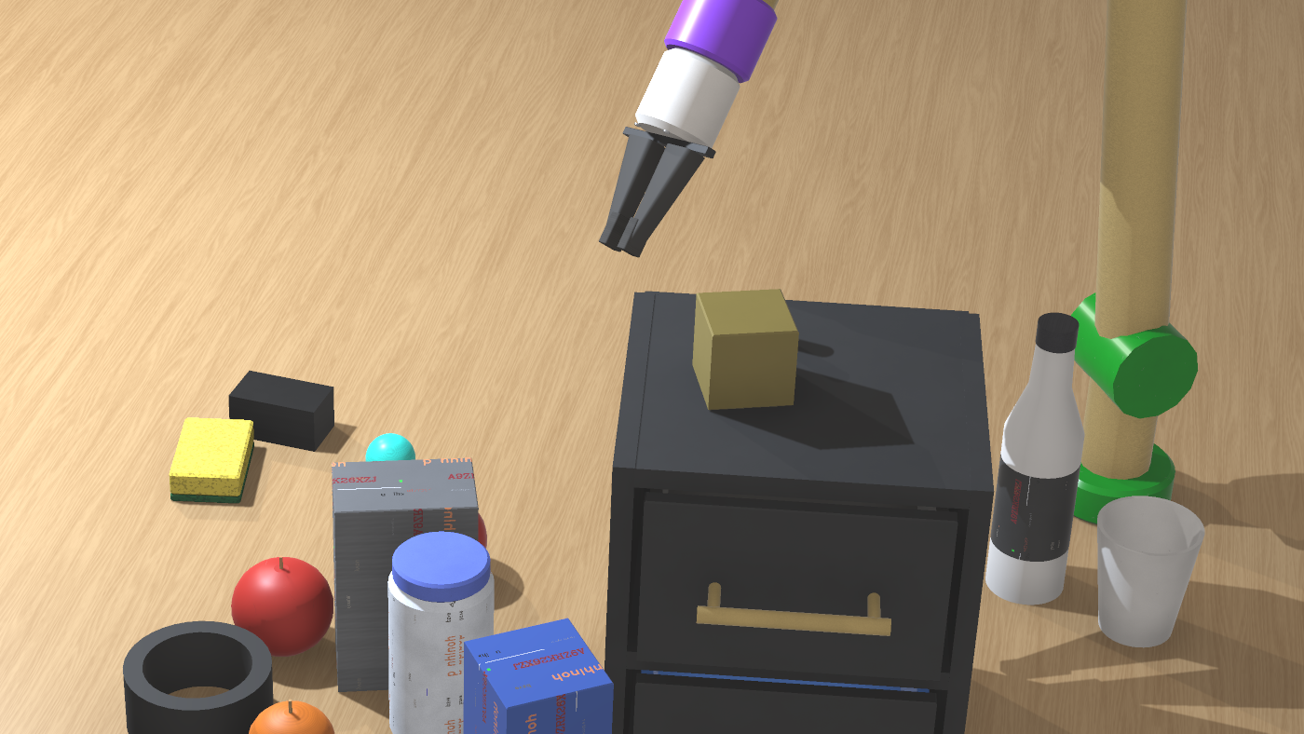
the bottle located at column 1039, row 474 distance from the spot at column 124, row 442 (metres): 0.74
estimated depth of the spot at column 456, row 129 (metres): 2.83
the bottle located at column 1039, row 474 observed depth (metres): 2.11
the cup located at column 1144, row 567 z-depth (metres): 2.08
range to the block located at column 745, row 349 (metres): 1.81
